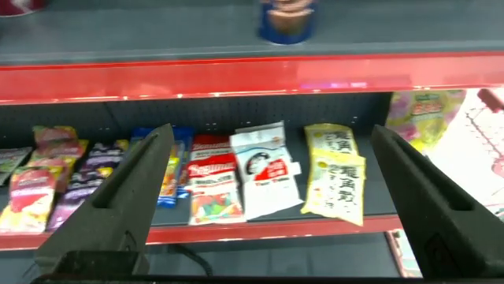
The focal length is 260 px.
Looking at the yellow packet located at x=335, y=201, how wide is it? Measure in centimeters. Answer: around 12.9 cm
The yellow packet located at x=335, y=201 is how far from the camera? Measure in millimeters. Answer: around 595 mm
